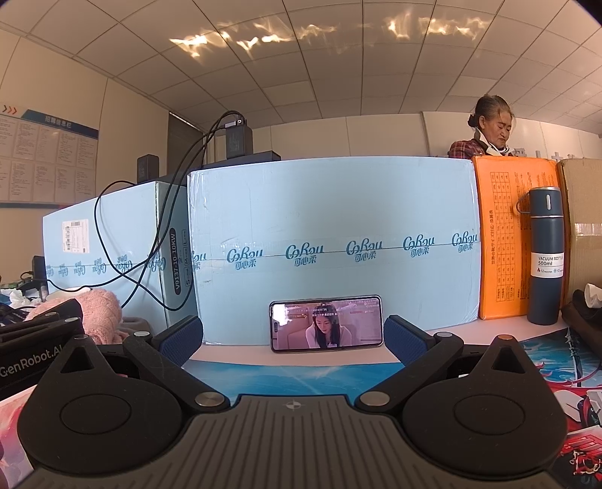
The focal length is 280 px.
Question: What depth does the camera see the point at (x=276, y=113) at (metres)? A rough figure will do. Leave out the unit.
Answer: 3.7

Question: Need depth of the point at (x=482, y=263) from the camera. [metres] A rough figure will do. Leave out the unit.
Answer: 0.4

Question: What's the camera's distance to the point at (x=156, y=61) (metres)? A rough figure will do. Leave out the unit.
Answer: 2.0

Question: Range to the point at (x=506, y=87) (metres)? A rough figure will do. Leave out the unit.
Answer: 2.4

